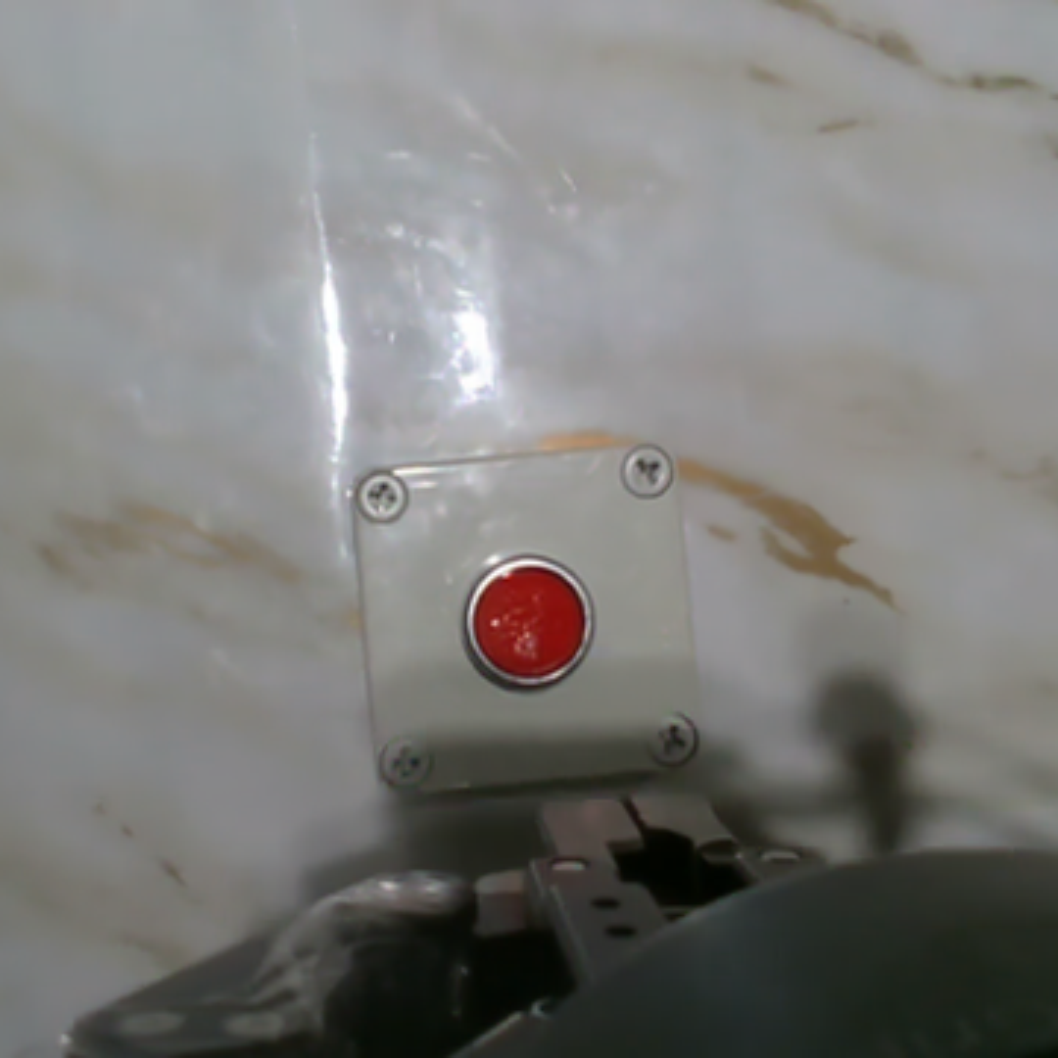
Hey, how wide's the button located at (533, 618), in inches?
roughly 1.0 in
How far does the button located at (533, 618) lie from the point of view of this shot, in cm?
roughly 29.1 cm
